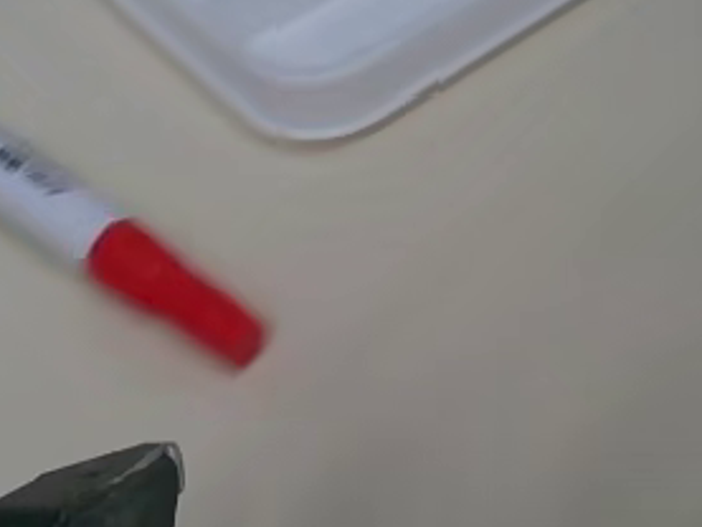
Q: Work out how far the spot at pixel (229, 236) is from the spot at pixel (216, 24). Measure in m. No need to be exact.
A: Estimated: 0.06 m.
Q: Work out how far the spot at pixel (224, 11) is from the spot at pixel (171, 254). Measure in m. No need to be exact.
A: Estimated: 0.07 m.
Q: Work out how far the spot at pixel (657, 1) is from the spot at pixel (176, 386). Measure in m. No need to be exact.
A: Estimated: 0.13 m.
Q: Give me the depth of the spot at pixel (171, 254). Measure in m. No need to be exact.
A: Somewhere near 0.18 m.
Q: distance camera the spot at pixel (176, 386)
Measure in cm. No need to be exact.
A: Close to 18 cm.
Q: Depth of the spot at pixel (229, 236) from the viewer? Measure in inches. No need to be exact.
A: Its depth is about 8 in.
